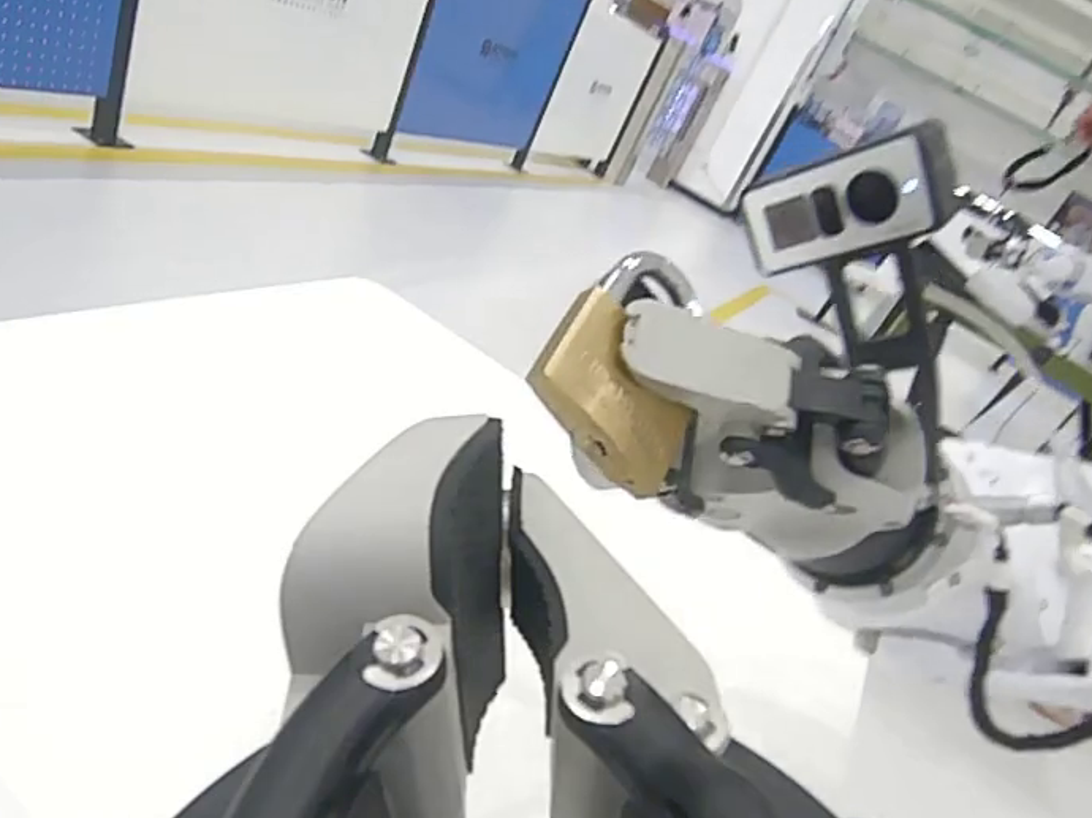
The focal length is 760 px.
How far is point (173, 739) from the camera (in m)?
0.312
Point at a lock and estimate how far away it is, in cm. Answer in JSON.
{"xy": [622, 426], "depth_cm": 18.2}
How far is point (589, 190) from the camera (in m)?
4.783
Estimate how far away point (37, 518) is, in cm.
36.9
